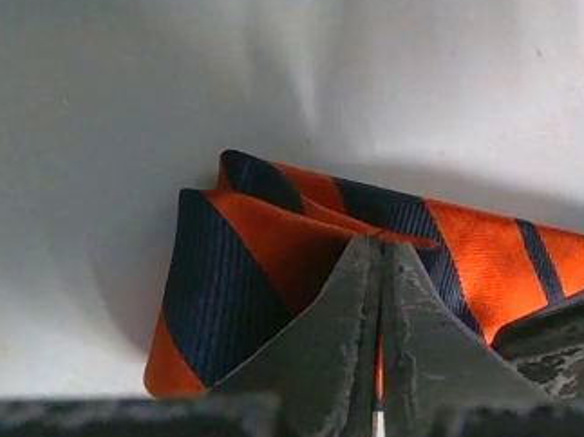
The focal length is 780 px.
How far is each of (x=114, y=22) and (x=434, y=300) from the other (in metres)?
0.075

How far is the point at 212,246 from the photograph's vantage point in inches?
5.23

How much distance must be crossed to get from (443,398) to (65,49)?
0.091 meters

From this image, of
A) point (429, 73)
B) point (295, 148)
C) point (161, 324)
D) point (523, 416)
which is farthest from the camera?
point (429, 73)

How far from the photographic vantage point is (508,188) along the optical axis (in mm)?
210

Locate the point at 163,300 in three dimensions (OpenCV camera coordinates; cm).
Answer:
(-2.2, 1.4, 14.4)

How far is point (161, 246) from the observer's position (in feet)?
0.490

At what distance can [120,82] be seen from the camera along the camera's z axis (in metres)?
0.141

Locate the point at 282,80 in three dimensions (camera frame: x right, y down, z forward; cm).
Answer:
(-0.1, -2.9, 16.1)

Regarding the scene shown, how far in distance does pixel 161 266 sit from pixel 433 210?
0.066m

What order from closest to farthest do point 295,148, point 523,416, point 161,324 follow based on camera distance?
1. point 523,416
2. point 161,324
3. point 295,148

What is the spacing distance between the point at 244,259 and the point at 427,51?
8.3cm

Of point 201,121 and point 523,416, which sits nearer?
point 523,416

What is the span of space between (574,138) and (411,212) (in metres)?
0.082

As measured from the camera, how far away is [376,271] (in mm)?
123

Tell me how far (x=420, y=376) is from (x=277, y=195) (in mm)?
73

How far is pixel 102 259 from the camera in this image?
14.3 cm

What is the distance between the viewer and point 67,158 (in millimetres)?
137

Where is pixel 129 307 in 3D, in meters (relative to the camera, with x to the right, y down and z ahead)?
(-0.029, 0.016, 0.147)

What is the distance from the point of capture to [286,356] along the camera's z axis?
90 millimetres

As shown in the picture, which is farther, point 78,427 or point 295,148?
point 295,148

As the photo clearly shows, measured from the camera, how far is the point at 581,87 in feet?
0.743

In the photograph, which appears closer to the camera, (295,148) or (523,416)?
(523,416)
